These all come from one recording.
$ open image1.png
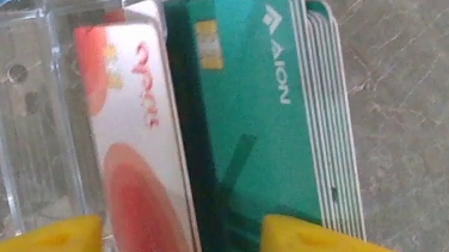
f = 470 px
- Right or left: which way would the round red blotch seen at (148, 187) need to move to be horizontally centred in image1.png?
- right
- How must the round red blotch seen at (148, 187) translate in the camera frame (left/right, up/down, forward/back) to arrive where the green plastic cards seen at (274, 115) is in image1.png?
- right 2.6 centimeters; up 2.0 centimeters; back 2.2 centimeters
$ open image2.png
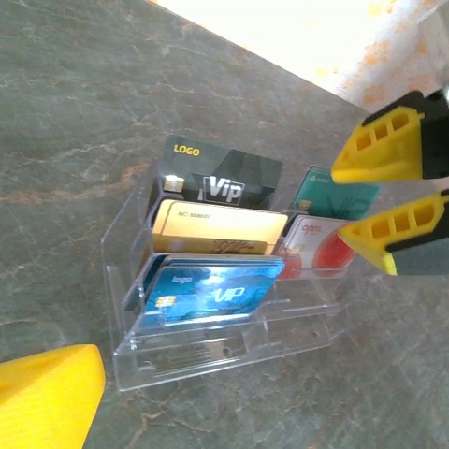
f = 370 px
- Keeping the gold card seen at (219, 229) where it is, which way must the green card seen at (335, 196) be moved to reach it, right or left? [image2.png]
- left
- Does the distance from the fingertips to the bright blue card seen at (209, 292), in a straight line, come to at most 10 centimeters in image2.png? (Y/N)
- N
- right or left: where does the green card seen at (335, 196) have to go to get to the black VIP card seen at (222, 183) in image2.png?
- left
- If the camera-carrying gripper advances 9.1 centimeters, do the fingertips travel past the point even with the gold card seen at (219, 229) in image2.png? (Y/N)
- N
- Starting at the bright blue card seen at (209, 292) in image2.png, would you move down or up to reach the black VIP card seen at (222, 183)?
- up
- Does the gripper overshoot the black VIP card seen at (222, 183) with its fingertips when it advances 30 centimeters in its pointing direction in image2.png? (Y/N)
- Y
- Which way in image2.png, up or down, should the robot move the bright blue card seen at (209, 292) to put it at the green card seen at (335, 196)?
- up
